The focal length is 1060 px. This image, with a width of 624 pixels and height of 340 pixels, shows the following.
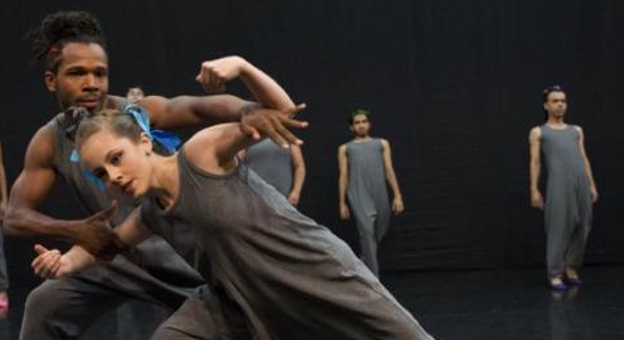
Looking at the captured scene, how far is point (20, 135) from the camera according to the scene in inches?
333

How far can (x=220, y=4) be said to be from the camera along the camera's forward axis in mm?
8523

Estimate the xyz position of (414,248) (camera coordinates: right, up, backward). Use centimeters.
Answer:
(82, -63, -853)

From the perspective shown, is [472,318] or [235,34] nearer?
[472,318]

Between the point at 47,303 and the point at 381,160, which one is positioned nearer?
the point at 47,303

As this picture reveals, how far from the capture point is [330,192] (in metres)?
8.57

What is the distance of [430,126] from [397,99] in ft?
1.14

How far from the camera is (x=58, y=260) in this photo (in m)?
2.59

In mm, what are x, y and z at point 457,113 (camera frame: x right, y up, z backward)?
(1184, 458, -8634)

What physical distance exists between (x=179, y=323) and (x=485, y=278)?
527 cm

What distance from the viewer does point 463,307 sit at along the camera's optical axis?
6.14 m

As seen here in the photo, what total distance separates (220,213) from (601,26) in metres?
6.78

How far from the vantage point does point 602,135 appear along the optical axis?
341 inches

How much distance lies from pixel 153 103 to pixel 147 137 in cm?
30

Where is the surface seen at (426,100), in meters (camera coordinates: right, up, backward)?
(0.93, 0.57, -8.64)

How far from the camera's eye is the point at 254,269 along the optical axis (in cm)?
261

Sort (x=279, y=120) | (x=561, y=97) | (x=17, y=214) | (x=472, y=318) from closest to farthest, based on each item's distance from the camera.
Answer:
(x=279, y=120)
(x=17, y=214)
(x=472, y=318)
(x=561, y=97)

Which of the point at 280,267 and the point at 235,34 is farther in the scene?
the point at 235,34

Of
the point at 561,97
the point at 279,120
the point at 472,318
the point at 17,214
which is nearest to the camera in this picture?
the point at 279,120

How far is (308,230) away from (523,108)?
20.5ft

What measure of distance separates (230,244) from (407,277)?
570 cm

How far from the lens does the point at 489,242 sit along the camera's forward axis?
8568 mm

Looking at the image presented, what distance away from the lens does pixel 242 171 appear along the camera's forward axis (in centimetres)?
260
